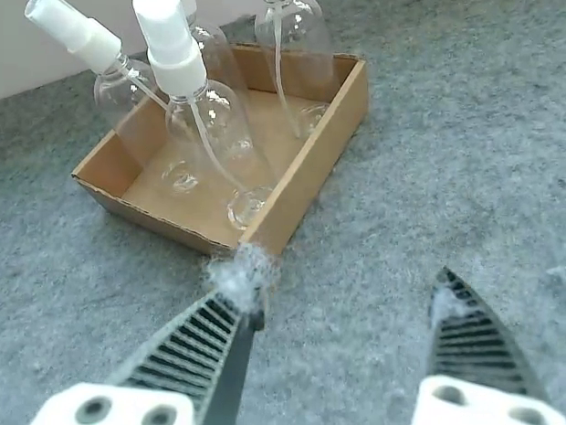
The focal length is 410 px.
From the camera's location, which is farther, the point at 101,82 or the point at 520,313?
the point at 101,82

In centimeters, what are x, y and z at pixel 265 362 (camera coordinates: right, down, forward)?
(-0.9, 7.7, 21.2)

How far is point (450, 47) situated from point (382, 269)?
7.58 inches

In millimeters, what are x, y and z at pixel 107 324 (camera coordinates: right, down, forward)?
(-106, 67, 251)

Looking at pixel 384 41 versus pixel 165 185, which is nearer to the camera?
pixel 165 185

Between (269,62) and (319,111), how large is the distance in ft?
0.206

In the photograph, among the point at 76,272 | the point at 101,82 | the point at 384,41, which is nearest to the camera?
the point at 101,82

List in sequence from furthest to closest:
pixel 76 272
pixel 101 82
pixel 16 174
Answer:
pixel 16 174 → pixel 76 272 → pixel 101 82

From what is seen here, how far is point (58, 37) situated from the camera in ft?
0.652

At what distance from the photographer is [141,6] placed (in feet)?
0.479

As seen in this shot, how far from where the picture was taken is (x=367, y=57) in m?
0.331

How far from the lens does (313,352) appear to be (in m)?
0.209

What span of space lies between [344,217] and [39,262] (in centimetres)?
21.9

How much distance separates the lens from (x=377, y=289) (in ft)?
0.718

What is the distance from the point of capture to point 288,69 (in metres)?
0.261

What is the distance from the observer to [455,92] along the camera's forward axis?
0.932ft

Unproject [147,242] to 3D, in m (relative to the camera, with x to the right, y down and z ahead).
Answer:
(-0.092, 0.020, 0.280)

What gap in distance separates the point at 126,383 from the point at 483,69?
0.300m

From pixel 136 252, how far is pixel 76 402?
21.3cm

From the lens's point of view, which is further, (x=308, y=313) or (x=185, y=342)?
(x=308, y=313)

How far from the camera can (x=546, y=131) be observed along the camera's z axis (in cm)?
24.8

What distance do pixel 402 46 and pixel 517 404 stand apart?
1.016 feet

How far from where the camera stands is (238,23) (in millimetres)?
416
